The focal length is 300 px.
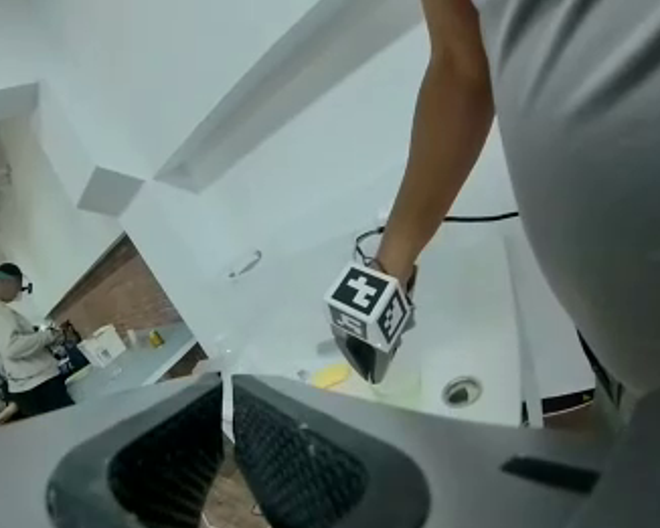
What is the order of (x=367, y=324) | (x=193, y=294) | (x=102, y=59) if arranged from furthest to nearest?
(x=193, y=294), (x=102, y=59), (x=367, y=324)

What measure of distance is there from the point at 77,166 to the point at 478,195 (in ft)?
4.473

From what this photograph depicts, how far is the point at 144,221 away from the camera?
112.2 centimetres

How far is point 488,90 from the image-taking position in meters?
0.330

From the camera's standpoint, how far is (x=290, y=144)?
0.896 meters

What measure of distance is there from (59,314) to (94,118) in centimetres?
395.8

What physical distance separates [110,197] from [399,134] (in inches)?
43.78

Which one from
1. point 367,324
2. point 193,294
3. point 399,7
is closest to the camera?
point 367,324

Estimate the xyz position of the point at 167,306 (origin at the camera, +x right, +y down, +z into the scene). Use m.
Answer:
(-1.029, 0.303, 1.784)

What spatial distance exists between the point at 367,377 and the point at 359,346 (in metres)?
0.060

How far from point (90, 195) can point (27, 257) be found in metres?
3.173

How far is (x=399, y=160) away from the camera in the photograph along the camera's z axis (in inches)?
32.32

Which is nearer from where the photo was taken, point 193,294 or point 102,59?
point 102,59

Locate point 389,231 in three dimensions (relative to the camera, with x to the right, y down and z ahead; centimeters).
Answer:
(7.9, -4.1, 41.4)

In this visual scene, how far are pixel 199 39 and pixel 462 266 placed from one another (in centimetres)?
92.6

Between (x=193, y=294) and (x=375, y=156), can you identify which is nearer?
(x=375, y=156)

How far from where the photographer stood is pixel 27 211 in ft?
6.357

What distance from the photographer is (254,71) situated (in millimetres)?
688

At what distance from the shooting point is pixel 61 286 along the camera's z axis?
2353mm

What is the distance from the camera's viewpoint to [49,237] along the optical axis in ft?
6.330

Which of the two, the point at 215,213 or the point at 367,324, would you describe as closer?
the point at 367,324

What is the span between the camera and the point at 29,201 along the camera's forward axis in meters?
1.811

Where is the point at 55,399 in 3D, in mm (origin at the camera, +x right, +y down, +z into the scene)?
(-1561, 910, 1300)
